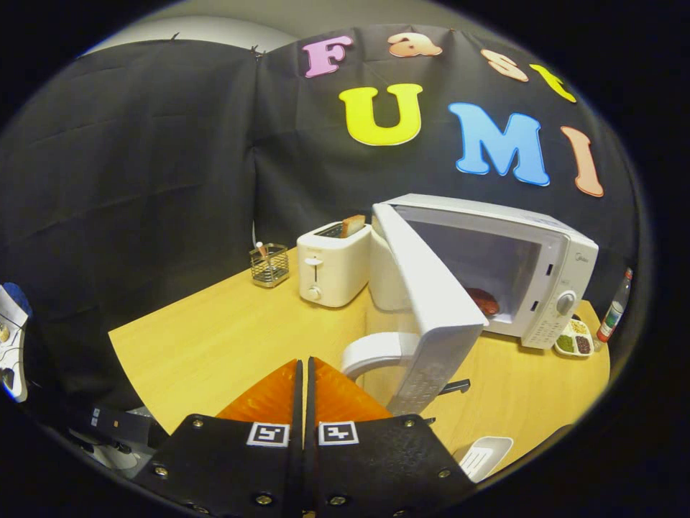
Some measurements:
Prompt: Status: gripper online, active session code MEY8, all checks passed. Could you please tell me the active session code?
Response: MEY8

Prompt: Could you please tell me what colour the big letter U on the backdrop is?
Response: The big letter U is yellow.

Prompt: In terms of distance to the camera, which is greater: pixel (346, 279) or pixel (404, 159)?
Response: Pixel (404, 159), I'd say.

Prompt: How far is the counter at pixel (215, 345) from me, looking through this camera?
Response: I'd say 34.2 cm.

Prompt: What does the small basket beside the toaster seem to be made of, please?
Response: Metal wire

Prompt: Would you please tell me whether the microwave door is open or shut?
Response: The microwave door is open.

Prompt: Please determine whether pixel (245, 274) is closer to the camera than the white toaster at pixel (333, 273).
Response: No

